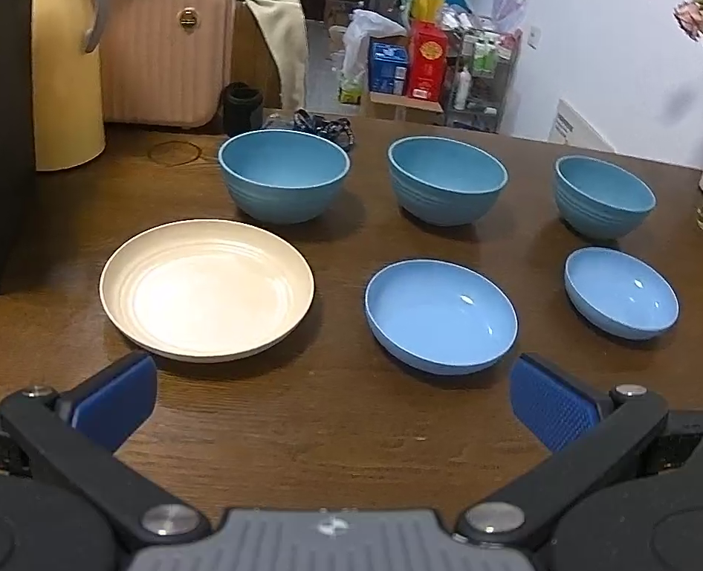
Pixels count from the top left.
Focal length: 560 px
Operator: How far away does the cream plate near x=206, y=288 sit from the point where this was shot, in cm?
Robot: ~52.7 centimetres
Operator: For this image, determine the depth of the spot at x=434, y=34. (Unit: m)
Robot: ~2.095 metres
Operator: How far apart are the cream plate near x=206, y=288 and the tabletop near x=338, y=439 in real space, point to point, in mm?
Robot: ~202 millimetres
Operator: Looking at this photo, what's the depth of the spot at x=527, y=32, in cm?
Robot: ~211.0 centimetres
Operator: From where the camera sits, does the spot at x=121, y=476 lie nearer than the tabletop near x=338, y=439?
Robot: yes
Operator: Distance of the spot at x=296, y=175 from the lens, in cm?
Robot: ~69.3 centimetres
